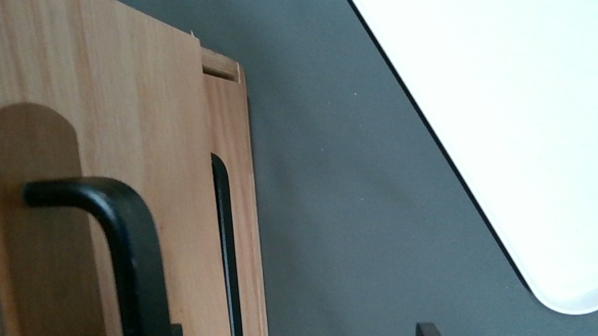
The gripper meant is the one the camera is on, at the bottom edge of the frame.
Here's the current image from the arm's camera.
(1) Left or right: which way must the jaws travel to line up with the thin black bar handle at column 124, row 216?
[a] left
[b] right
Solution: a
